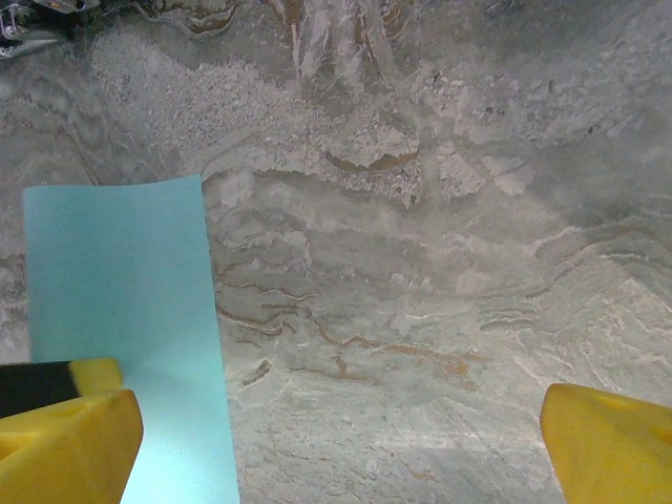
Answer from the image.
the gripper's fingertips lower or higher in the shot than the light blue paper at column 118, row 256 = lower
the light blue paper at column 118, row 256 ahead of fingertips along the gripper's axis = 15.9 centimeters
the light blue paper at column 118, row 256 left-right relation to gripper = left
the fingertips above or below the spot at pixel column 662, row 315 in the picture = below
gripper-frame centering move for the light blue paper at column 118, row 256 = left: 13.6 centimeters, then down: 3.8 centimeters
